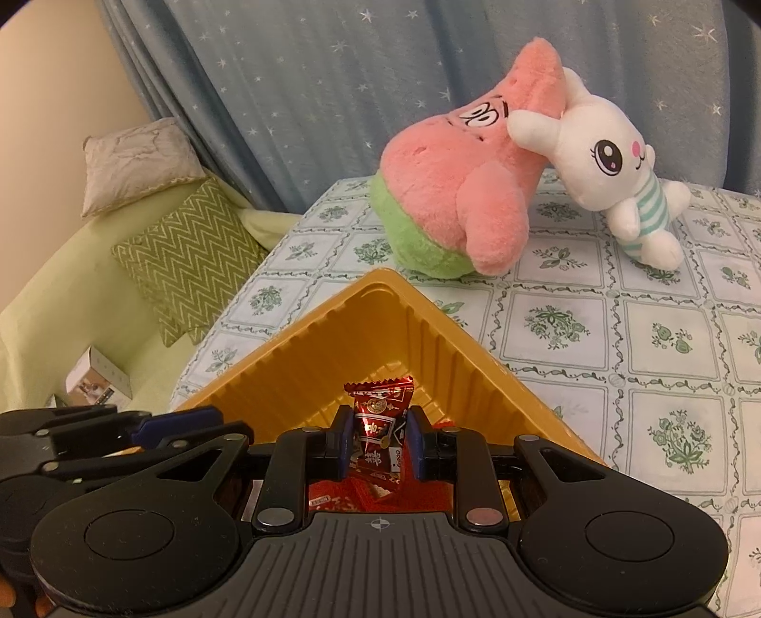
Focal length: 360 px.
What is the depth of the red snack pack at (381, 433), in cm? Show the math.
Real size ≈ 4.5 cm
Opposite edges: (378, 381), (385, 488)
Size in the image = √((385 - 378)² + (488 - 381)²) = 107 px
Distance from the camera = focal length × real size / size in the image = 360 × 4.5 / 107 = 15.1 cm
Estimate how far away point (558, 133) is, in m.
0.219
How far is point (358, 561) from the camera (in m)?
0.047
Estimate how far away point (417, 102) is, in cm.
58.0
